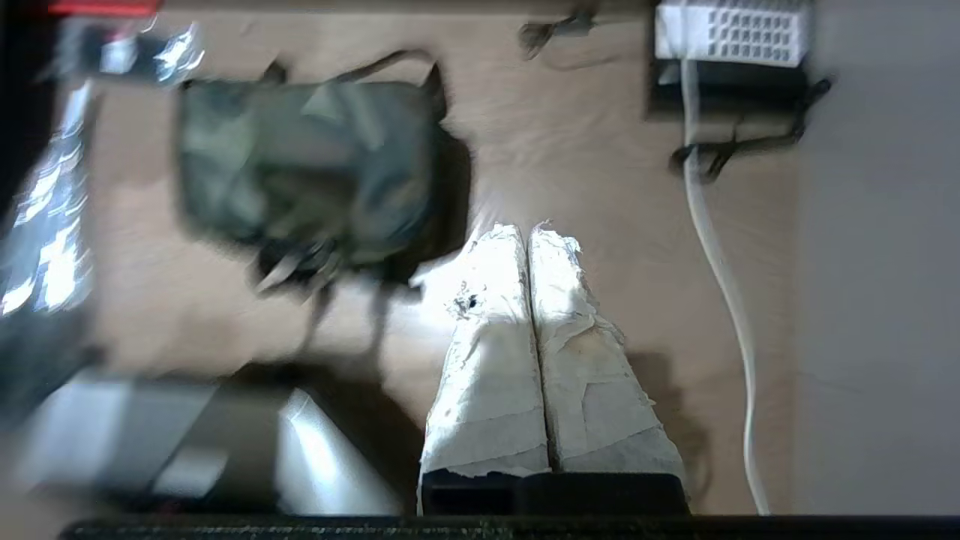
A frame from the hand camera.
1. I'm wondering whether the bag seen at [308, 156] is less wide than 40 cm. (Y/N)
Y
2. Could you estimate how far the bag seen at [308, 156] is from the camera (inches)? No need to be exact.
about 22 in
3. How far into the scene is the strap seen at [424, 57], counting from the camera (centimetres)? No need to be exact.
about 75 cm
